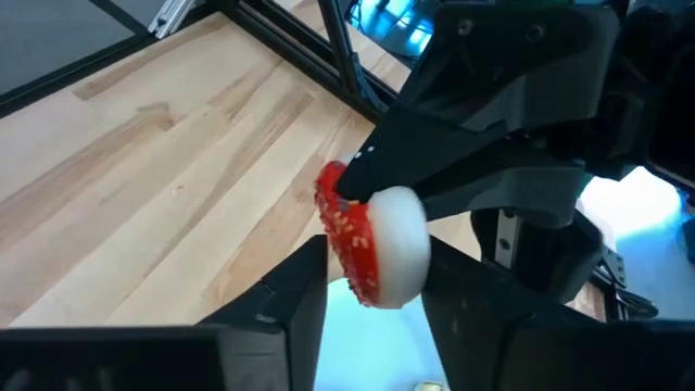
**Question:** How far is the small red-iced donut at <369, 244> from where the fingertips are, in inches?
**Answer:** 0.8 in.

